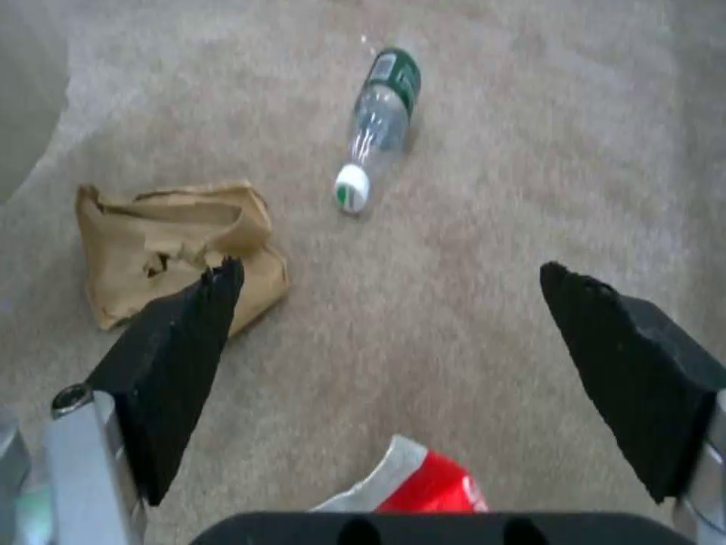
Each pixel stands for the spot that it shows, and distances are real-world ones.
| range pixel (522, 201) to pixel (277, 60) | 0.358 metres |
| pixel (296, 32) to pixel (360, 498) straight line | 0.531 metres |
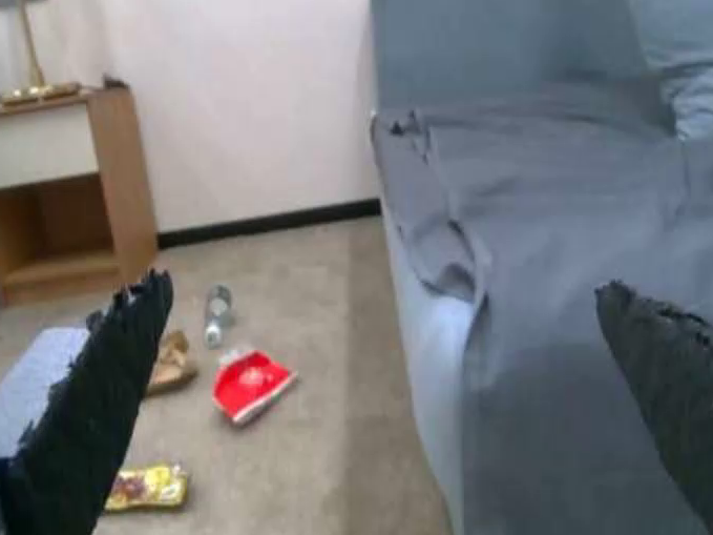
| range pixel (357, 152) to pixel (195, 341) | 0.837 metres |
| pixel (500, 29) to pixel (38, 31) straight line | 1.508 metres |
